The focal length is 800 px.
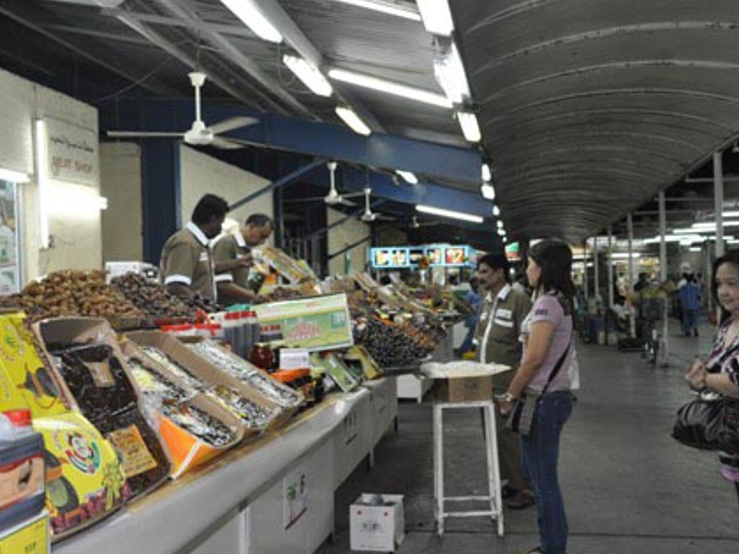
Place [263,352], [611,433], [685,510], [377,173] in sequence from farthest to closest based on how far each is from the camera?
[377,173] > [611,433] > [685,510] > [263,352]

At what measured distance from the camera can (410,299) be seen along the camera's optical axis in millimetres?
10848

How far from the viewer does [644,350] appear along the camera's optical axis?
49.9ft

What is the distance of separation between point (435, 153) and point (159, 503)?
375 inches

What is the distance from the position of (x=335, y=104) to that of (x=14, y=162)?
419 centimetres

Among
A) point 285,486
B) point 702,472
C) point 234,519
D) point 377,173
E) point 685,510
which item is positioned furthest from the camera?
point 377,173

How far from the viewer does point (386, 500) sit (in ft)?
15.2

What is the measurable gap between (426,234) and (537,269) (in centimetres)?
3257

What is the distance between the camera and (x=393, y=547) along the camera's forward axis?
4410mm

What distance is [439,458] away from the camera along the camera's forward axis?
15.8ft

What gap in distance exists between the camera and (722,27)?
5.82 m

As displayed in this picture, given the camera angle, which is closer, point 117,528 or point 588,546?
point 117,528

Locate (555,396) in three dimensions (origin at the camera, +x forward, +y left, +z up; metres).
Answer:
(4.01, -0.92, -0.60)

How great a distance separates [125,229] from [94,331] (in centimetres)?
1038

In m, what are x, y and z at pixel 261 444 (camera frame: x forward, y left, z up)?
(3.03, 0.41, -0.64)

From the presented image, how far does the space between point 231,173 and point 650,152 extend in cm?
804

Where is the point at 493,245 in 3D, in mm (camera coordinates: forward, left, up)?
(37561, -5772, 1474)

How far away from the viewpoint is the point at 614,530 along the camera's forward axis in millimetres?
4811

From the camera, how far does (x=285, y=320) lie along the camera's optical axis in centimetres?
489

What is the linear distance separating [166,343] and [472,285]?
16.9 m

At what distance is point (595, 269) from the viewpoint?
968 inches

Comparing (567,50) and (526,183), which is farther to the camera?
(526,183)

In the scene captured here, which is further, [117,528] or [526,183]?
[526,183]
